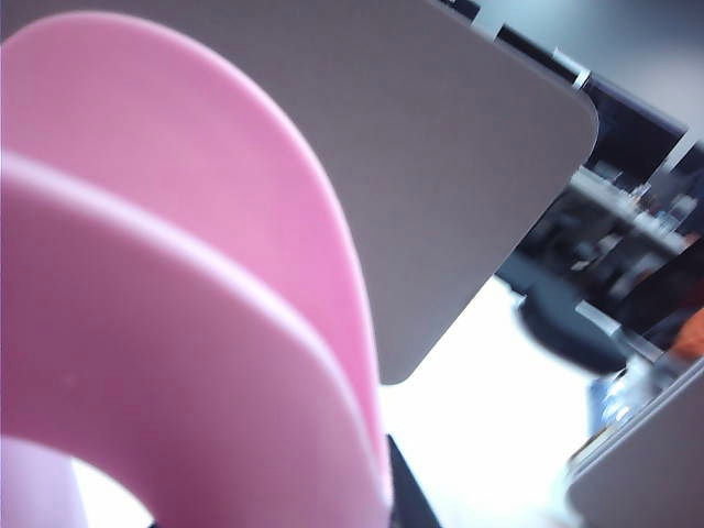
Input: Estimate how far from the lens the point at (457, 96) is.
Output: It's about 38.3 centimeters away.
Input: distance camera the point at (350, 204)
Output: Its depth is about 43.8 centimeters.
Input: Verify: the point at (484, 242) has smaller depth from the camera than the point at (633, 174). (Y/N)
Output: Y
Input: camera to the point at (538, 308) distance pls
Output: It's 90.4 centimeters away.
